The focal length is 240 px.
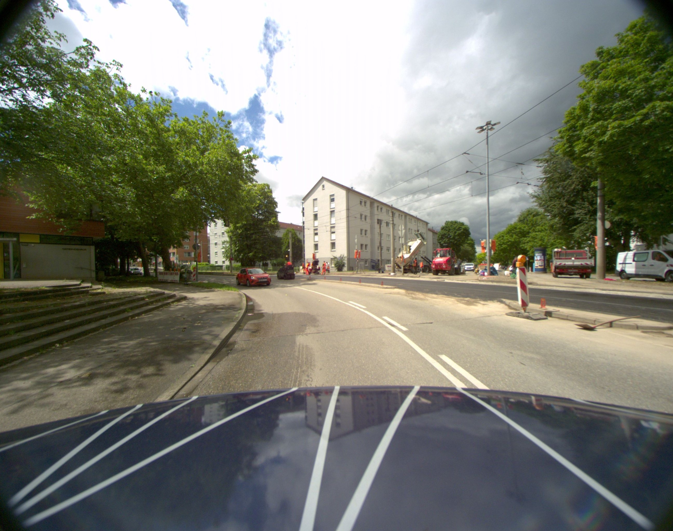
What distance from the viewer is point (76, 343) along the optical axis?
4761 mm

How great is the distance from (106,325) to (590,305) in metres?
13.9

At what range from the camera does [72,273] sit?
1877 centimetres

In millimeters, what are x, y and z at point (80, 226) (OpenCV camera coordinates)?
(-18141, -2920, 16693)

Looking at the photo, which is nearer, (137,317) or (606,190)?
(137,317)

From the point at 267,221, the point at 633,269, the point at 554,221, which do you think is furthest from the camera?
the point at 267,221

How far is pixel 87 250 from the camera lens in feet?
63.8

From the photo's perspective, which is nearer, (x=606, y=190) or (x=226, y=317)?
(x=226, y=317)

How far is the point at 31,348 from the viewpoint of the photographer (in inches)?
169

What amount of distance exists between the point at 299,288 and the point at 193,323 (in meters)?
9.66

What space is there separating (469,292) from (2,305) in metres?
16.0

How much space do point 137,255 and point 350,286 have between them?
34.5 metres

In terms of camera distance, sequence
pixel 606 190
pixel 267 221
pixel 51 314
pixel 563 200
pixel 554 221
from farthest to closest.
pixel 267 221 > pixel 554 221 > pixel 563 200 > pixel 606 190 > pixel 51 314

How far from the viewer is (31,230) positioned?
16.8 meters

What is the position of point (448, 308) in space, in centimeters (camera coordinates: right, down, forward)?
(372, 137, 798)

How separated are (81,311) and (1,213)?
61.7 feet

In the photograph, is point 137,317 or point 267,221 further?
point 267,221

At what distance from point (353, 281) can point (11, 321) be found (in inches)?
678

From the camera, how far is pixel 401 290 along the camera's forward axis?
509 inches

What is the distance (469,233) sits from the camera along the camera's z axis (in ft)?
231

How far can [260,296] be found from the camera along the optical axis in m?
13.2

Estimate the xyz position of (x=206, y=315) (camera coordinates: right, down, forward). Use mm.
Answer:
(-4253, 1551, 7671)

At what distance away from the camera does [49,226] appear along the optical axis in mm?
17505
